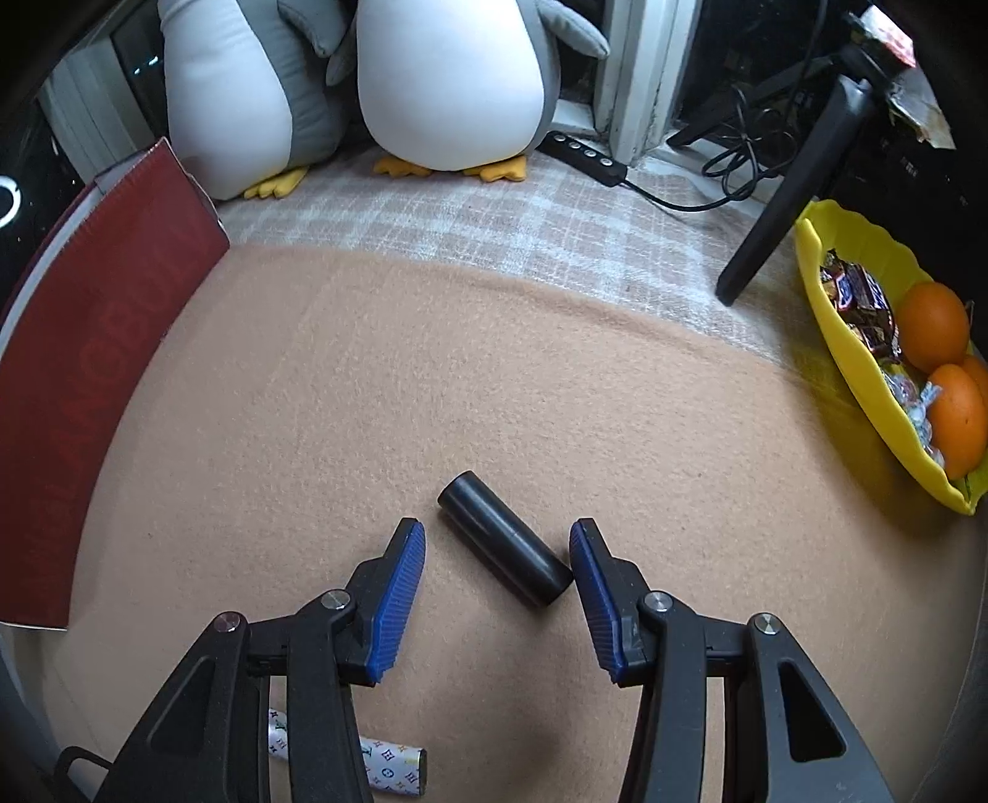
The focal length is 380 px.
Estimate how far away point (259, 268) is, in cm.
18.4
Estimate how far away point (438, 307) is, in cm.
16.6
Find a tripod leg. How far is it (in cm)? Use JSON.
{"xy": [785, 198], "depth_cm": 11.9}
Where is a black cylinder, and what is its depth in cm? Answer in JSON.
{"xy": [504, 547], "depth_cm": 11.7}
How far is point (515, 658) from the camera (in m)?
0.116
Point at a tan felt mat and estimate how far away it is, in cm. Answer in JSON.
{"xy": [433, 371], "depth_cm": 15.5}
